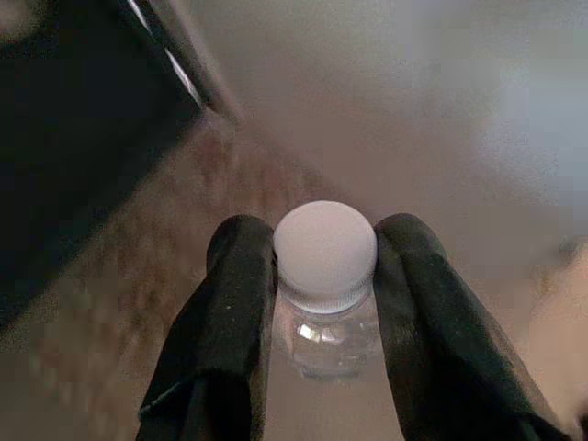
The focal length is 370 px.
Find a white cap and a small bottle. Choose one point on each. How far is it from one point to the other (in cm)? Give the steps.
White cap: pixel (325, 247), depth ~ 9.1 cm
Small bottle: pixel (325, 317), depth ~ 9.6 cm
Gap across the image ~ 1.8 cm
Depth gap = 9.6 - 9.1 = 0.5 cm
Total distance = sqrt(gap across the image**2 + depth gap**2) = sqrt(1.8**2 + 0.5**2) = 1.9 cm
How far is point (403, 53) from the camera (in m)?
0.283
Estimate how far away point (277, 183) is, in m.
0.794
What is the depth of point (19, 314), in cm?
82.2
